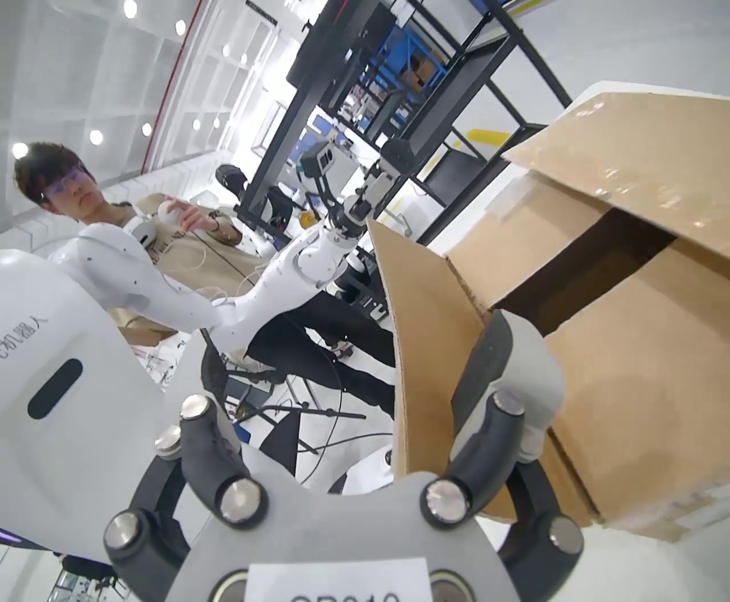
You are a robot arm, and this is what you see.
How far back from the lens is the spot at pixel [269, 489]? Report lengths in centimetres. 6.0
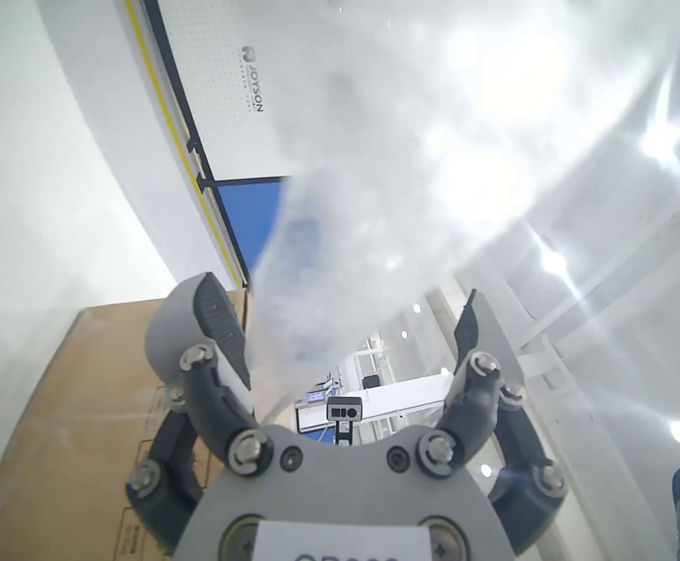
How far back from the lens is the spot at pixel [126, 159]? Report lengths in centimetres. 123.7
